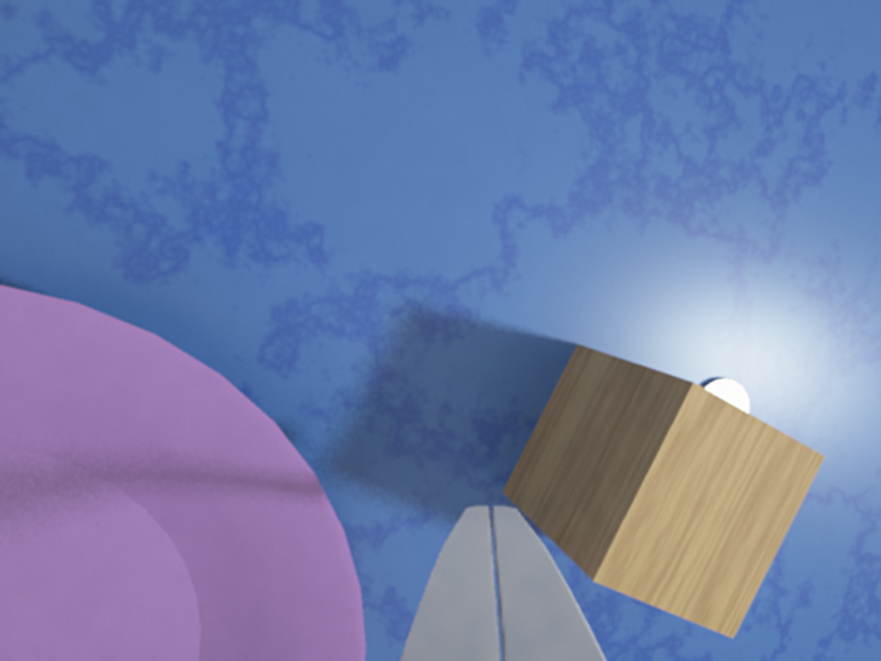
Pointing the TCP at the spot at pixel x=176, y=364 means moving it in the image up.
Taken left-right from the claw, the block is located 40 mm to the right.
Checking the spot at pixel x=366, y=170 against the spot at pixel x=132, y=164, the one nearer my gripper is the spot at pixel x=366, y=170.
